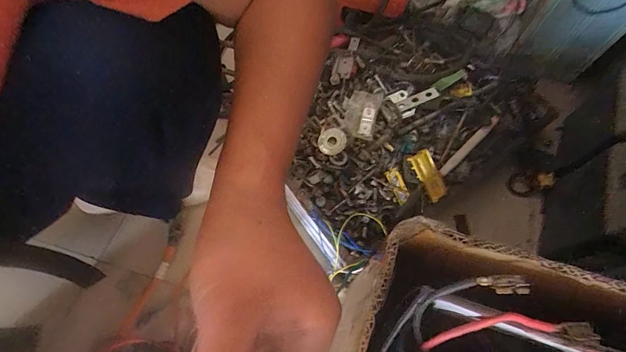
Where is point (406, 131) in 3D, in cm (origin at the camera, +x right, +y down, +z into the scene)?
(15.4, -7.4, 54.2)

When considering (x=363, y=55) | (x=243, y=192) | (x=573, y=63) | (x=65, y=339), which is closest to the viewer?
(x=243, y=192)

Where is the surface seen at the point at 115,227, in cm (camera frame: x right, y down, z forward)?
(-32.5, 8.6, 54.0)

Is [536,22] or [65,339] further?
[536,22]

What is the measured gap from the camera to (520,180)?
593 millimetres

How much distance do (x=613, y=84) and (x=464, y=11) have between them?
0.294 m

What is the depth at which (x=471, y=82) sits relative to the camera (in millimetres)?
595

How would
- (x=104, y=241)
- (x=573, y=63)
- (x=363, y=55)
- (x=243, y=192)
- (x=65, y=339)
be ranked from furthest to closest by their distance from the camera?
(x=573, y=63) → (x=363, y=55) → (x=104, y=241) → (x=65, y=339) → (x=243, y=192)

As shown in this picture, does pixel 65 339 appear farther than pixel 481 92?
No

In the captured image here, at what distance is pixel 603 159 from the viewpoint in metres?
0.504

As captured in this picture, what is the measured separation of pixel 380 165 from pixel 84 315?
509 mm

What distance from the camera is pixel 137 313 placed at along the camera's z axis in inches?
19.59

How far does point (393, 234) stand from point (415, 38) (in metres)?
0.497

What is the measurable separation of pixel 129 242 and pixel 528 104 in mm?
732

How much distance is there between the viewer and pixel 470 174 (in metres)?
0.554

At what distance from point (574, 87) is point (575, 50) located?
0.391ft

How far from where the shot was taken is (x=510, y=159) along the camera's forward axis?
584 millimetres

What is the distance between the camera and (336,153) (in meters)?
0.541

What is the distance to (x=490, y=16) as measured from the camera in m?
0.646

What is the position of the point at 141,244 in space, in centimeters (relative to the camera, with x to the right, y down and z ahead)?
(-28.4, 11.4, 54.4)

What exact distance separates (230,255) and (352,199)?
39.1cm

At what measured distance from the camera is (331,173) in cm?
53.6
